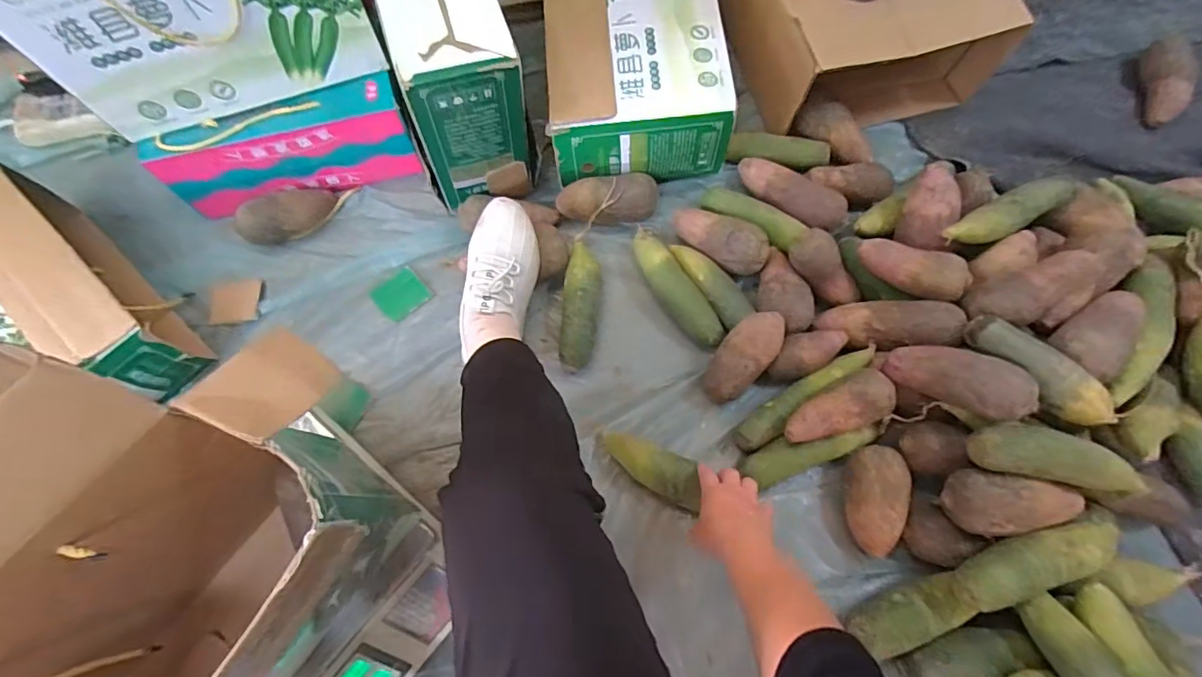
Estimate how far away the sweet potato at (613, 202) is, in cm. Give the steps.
Opposite edges: (555, 204), (659, 195)
True size ≈ 15.8 cm
Apparent size = √((659 - 555)² + (204 - 195)²) = 104 px
Focal length ≈ 520 px
Distance = focal length × true size / apparent size = 520 × 15.8 / 104 = 79.0 cm
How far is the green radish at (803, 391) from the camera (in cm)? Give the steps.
Opposite edges: (741, 450), (871, 346)
True size ≈ 22.4 cm
Apparent size = √((871 - 741)² + (450 - 346)²) = 166 px
Distance = focal length × true size / apparent size = 520 × 22.4 / 166 = 70.2 cm
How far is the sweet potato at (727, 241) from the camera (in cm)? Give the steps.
Opposite edges: (675, 211), (762, 268)
True size ≈ 15.2 cm
Apparent size = √((762 - 675)² + (268 - 211)²) = 104 px
Distance = focal length × true size / apparent size = 520 × 15.2 / 104 = 76.0 cm
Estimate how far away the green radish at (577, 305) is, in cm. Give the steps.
Opposite edges: (584, 242), (573, 371)
True size ≈ 18.6 cm
Apparent size = √((584 - 573)² + (371 - 242)²) = 129 px
Distance = focal length × true size / apparent size = 520 × 18.6 / 129 = 75.0 cm
